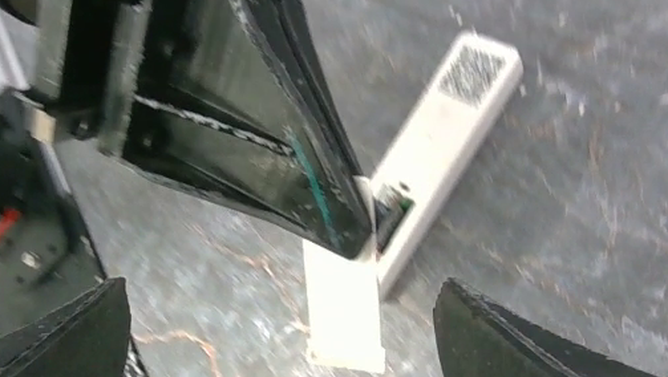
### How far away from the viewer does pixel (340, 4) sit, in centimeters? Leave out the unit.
38.5

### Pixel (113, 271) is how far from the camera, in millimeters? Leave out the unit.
400

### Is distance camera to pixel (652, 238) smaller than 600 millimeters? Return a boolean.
True

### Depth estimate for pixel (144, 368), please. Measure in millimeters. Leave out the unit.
365

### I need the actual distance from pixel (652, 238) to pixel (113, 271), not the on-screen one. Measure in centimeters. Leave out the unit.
33.2

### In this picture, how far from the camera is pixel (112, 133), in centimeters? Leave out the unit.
16.9

